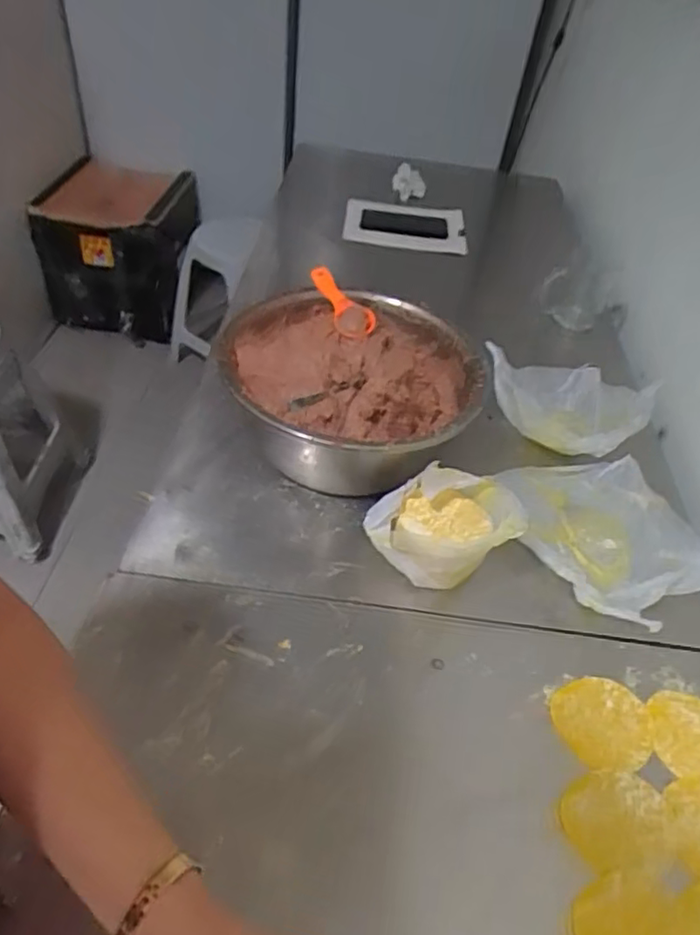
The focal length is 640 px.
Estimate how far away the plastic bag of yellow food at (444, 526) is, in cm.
62.9
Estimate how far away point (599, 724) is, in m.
0.546
